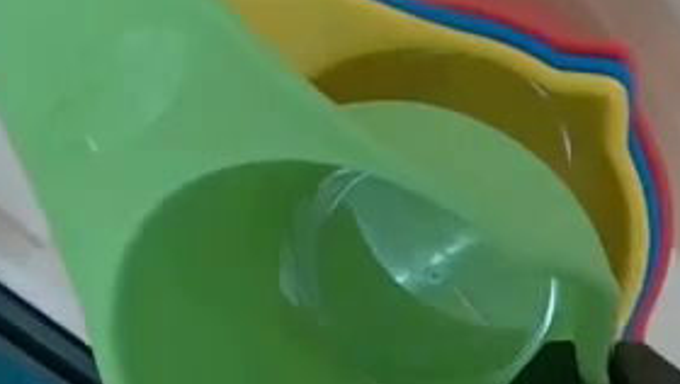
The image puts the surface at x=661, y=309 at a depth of 20 cm.
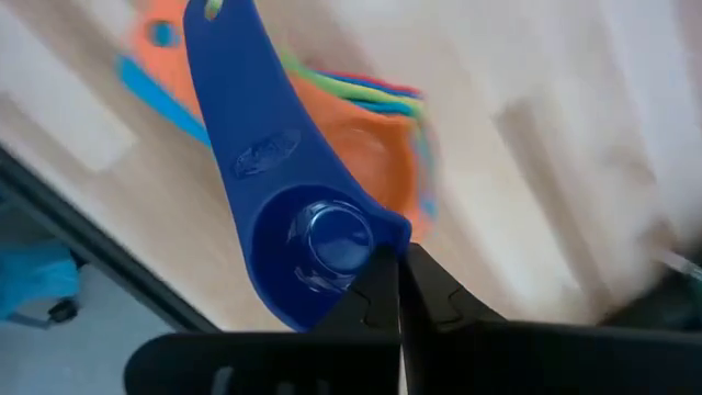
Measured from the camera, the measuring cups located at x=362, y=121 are 19 cm away.
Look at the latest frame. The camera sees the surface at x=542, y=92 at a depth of 23 cm.
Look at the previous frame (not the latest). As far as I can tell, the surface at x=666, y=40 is 17 cm from the camera.
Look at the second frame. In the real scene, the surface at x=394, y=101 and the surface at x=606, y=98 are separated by 15 cm, point to point.
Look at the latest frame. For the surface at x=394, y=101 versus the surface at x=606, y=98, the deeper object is the surface at x=606, y=98.
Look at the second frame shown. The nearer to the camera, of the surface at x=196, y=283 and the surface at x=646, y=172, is the surface at x=196, y=283.
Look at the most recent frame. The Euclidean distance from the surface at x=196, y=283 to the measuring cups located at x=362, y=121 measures 14 cm.
